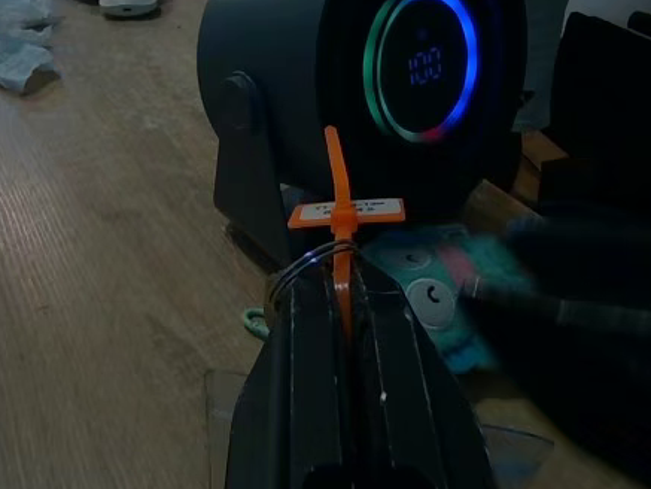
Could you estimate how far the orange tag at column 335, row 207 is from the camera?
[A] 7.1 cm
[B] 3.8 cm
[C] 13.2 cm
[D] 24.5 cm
C
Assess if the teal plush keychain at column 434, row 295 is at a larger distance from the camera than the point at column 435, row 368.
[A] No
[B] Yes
B
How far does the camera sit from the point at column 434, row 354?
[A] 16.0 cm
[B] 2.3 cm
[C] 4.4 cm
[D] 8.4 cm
D
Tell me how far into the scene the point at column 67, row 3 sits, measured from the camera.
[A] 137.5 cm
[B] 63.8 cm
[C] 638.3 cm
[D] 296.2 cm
B
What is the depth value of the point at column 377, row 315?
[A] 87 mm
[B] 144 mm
A
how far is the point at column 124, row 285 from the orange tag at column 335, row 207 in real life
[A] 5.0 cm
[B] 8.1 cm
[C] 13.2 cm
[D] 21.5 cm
D
